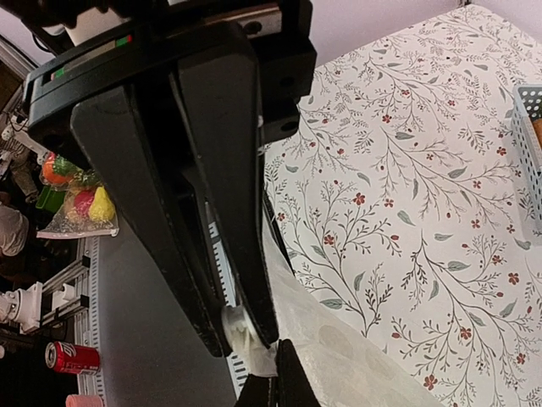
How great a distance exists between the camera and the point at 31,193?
7.297 feet

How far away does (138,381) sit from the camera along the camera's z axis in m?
0.430

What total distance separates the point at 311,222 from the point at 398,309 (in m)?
0.185

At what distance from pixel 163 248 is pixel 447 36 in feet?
2.335

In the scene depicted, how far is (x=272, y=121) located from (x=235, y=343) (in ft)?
0.266

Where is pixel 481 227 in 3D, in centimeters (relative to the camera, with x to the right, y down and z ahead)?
(28.5, 3.5, 32.1)

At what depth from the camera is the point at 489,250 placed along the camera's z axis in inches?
11.96

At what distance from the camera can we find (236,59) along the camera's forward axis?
6.3cm

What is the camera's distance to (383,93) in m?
0.496

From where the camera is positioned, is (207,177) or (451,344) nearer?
(207,177)

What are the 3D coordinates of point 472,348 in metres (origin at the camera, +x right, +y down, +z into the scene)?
(0.243, 0.179, 0.262)

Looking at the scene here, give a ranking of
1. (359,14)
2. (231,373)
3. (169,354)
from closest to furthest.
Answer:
1. (231,373)
2. (169,354)
3. (359,14)

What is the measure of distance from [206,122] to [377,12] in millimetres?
726

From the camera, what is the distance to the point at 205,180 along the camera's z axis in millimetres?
66

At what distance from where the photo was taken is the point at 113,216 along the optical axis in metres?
0.650

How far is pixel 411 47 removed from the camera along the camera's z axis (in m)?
0.522

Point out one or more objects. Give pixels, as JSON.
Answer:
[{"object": "bag", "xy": [355, 360]}]

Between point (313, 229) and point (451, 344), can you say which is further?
point (313, 229)
